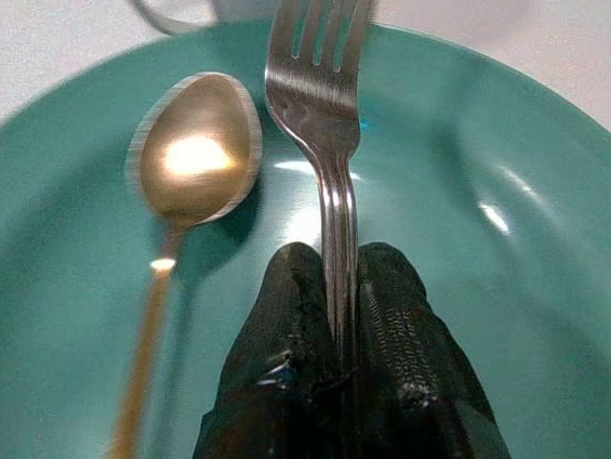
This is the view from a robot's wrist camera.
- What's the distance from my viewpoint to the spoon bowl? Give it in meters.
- Roughly 0.131 meters from the viewpoint.
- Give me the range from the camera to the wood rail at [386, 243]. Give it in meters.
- The camera can't see the wood rail from here.
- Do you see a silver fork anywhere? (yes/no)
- Yes
